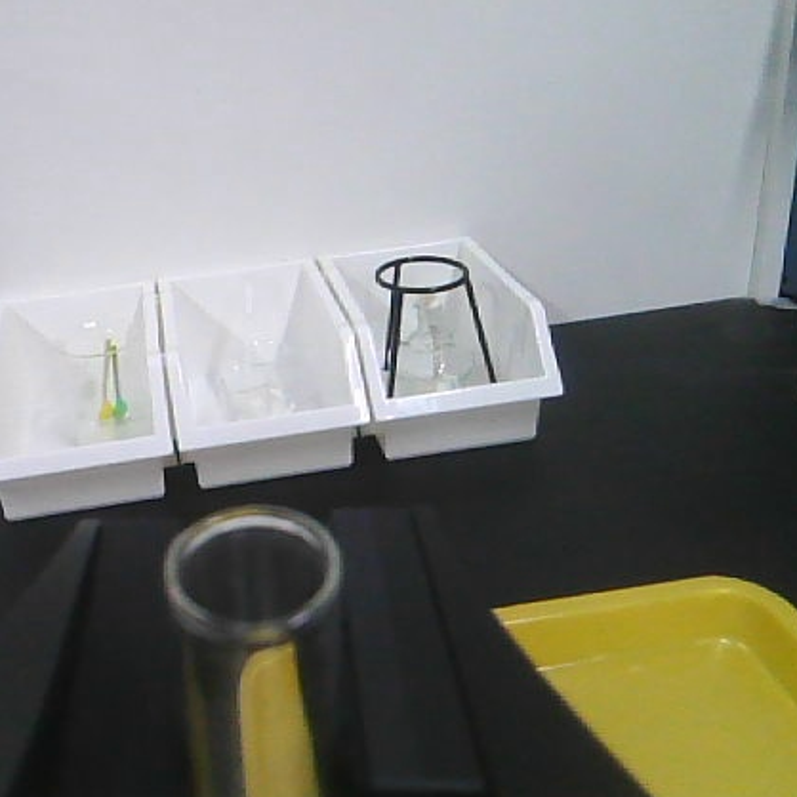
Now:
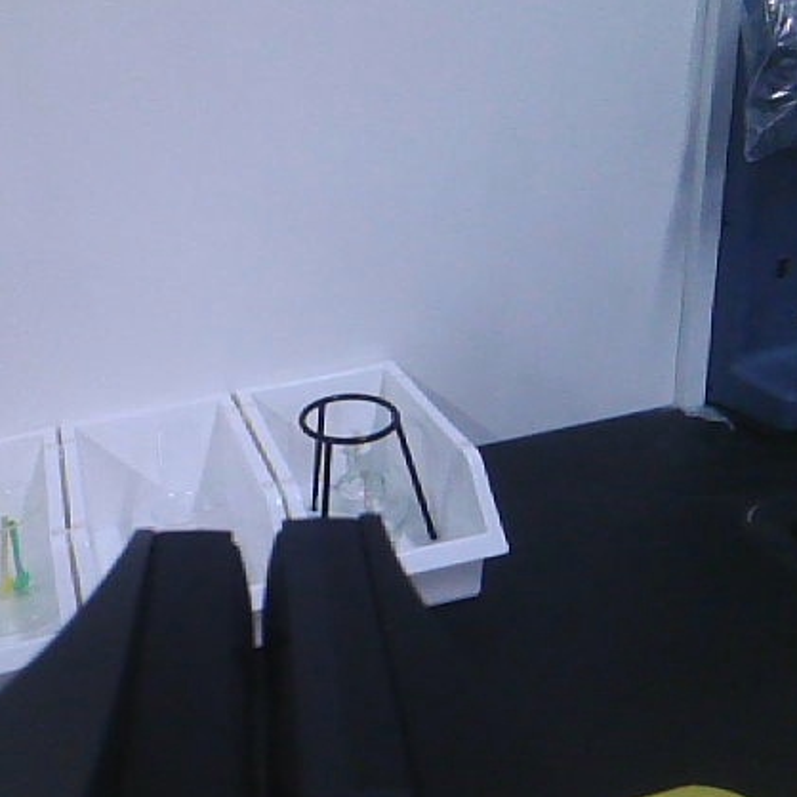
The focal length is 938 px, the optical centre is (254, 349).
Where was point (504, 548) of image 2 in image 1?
[560, 389]
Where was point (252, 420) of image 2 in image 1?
[333, 280]
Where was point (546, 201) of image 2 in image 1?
[628, 83]
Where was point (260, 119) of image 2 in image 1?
out of view
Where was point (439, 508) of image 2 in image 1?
[502, 364]
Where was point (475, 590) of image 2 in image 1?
[532, 433]
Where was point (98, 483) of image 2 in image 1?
[189, 332]
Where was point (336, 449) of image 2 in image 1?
[408, 299]
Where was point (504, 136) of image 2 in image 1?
[589, 16]
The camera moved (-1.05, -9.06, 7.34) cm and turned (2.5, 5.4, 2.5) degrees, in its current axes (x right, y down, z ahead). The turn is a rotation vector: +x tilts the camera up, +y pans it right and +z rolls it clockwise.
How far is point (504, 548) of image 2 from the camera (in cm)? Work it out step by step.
In image 1: (560, 389)
Lens distortion: small
Without the rotation = (560, 389) rotated by (-2.5, -5.4, -2.5) degrees = (468, 417)
Disparity in y = 417 - 548 = -131 px
Pixels from centre = 417 - 349 = 68 px
Depth = (focal length * move down - pixels from centre * move ahead) / disparity = (938 * (-9.06) - 68 * 7.34) / (-131) = (-8498.28 - 499.12) / (-131) = -8997.4 / (-131) = 68.7 cm
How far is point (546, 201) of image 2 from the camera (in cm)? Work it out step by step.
In image 1: (628, 83)
Lens distortion: small
Without the rotation = (628, 83) rotated by (-2.5, -5.4, -2.5) degrees = (515, 121)
Disparity in y = 121 - 201 = -80 px
Pixels from centre = 121 - 349 = -228 px
Depth = (focal length * move down - pixels from centre * move ahead) / disparity = (938 * (-9.06) - (-228) * 7.34) / (-80) = (-8498.28 - (-1673.52)) / (-80) = -6824.76 / (-80) = 85.3 cm
